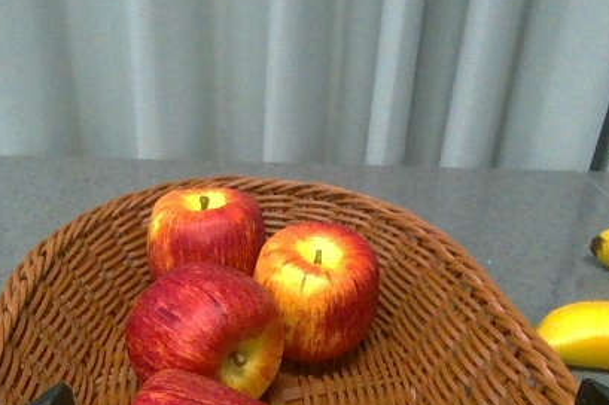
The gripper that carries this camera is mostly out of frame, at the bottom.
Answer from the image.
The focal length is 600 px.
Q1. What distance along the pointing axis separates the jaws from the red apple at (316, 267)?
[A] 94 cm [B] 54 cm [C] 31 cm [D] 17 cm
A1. D

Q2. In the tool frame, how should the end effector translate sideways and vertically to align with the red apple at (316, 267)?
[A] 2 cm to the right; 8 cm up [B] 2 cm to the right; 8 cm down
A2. B

